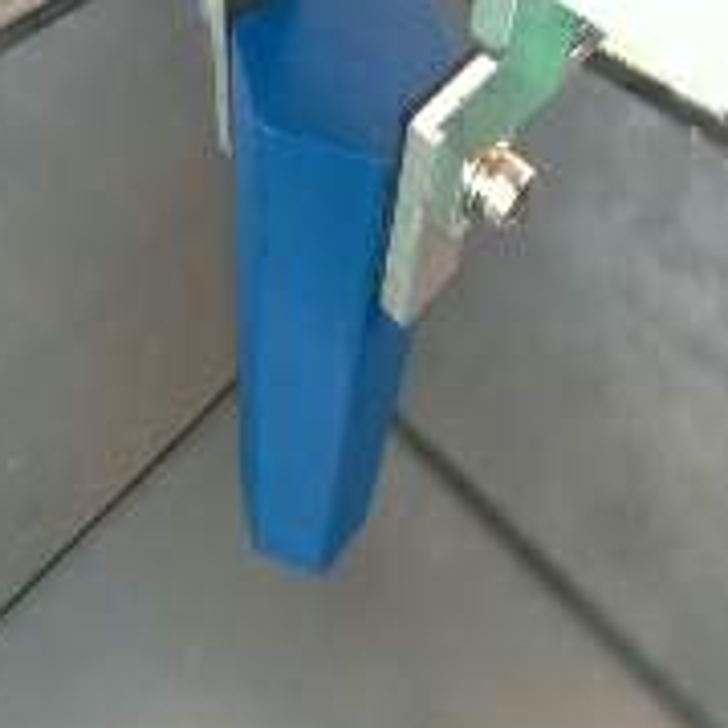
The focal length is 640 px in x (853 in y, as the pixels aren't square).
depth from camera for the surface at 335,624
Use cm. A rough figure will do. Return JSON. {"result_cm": 38}
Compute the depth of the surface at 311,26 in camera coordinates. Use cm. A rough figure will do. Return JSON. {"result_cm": 13}
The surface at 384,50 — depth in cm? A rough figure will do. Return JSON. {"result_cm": 13}
